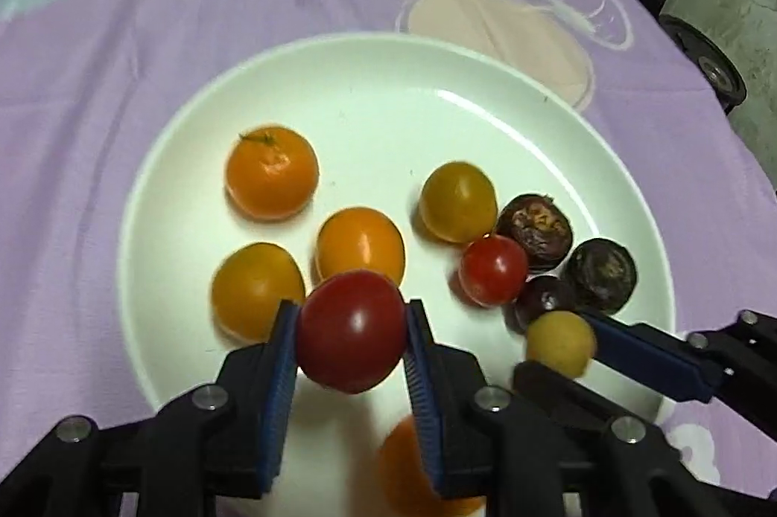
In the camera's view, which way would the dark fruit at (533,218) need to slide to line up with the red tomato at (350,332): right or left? Left.
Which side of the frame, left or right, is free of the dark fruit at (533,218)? Left.
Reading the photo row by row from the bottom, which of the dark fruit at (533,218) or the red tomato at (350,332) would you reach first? The red tomato.
